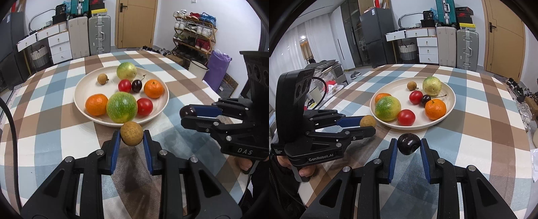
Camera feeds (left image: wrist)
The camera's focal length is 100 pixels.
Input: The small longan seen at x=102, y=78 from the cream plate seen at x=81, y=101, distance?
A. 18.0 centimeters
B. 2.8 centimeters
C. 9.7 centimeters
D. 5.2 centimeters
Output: C
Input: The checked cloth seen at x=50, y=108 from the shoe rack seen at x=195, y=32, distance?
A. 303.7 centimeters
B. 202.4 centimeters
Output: B
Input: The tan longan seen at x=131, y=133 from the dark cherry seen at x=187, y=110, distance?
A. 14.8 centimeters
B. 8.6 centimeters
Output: B
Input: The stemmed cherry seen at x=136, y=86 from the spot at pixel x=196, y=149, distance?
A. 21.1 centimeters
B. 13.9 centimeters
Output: A
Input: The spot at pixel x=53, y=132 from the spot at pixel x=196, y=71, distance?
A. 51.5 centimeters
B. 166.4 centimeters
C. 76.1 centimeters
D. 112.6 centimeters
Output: B
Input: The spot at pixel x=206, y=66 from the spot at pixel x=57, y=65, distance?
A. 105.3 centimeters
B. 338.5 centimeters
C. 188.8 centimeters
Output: C
